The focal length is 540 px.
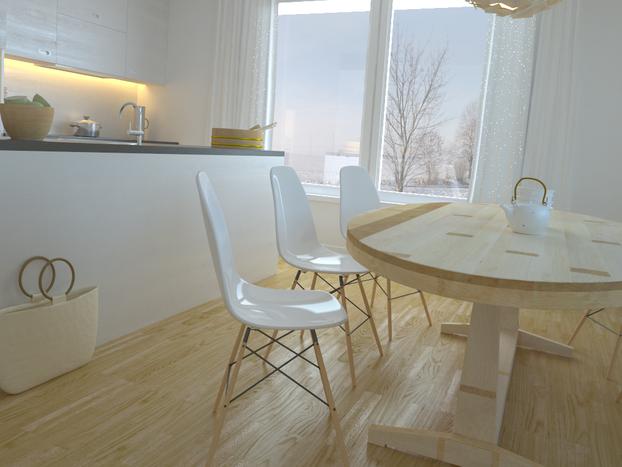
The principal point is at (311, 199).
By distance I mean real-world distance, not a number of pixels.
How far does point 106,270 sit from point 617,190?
3.68 metres

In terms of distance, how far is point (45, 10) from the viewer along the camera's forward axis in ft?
14.3

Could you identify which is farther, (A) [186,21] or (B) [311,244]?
(A) [186,21]

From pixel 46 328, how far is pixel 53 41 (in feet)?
10.5

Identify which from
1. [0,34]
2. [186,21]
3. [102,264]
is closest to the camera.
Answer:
[102,264]

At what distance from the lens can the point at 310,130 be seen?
17.1 ft

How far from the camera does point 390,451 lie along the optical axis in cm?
181

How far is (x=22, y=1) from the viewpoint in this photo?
4171mm

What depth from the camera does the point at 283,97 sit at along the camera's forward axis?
532 cm

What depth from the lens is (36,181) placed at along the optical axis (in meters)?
2.15

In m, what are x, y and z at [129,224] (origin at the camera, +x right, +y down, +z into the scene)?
(-0.89, 0.12, 2.65)

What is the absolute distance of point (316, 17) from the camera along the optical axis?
16.8ft

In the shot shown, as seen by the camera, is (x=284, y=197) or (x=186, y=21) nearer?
(x=284, y=197)

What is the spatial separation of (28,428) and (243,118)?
3.83 m

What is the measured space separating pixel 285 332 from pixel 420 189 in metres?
2.37

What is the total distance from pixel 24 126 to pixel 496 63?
3.54m

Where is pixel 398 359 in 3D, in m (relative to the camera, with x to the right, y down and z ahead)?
(0.43, 0.78, 2.62)

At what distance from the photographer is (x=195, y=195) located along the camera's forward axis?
10.2ft

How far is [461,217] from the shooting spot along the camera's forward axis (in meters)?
2.43

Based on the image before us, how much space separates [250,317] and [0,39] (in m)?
3.31

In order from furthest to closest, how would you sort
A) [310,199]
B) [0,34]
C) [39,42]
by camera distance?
1. [310,199]
2. [39,42]
3. [0,34]

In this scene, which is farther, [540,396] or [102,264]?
[102,264]

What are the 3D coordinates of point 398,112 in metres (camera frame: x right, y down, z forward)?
(0.79, -0.79, 4.85)
